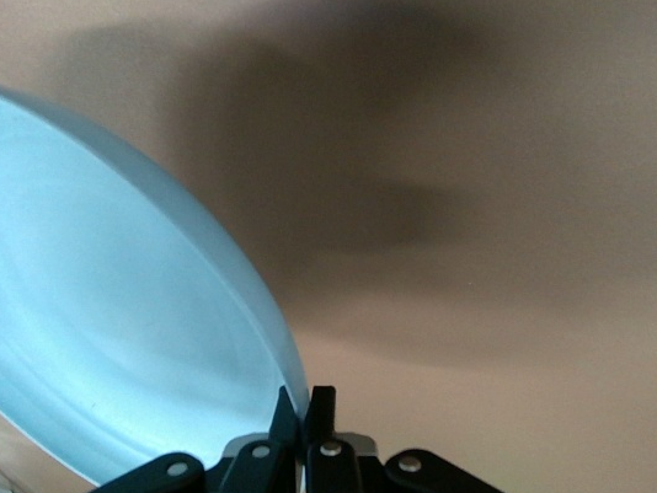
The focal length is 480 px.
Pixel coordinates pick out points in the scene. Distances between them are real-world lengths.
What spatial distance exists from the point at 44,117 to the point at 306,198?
134mm

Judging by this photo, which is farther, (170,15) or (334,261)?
(334,261)

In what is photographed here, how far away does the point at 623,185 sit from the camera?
181mm

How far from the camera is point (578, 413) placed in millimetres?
268

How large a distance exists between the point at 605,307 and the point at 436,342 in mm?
90

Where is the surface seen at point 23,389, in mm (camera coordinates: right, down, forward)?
(-133, 63, 212)

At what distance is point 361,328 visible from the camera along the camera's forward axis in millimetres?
286

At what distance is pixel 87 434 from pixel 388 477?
0.162 metres

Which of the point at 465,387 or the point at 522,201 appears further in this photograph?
the point at 465,387

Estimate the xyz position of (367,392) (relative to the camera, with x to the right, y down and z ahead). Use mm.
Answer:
(27, 100, 326)

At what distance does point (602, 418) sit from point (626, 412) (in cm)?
1.4

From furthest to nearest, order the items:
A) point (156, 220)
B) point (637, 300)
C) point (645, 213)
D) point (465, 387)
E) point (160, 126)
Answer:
point (465, 387)
point (160, 126)
point (637, 300)
point (645, 213)
point (156, 220)

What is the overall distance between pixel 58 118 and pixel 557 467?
0.335 meters

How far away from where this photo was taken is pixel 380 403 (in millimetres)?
329

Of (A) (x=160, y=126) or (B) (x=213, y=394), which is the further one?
(A) (x=160, y=126)

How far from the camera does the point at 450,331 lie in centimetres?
26.2

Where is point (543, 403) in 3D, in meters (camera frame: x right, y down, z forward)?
(0.124, 0.091, 0.273)

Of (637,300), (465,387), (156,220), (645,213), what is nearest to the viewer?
(156,220)

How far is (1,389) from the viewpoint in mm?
211

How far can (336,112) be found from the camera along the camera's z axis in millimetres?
204

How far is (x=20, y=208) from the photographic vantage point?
168 mm

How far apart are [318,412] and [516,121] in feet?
0.422

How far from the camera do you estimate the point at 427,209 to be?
0.218 meters
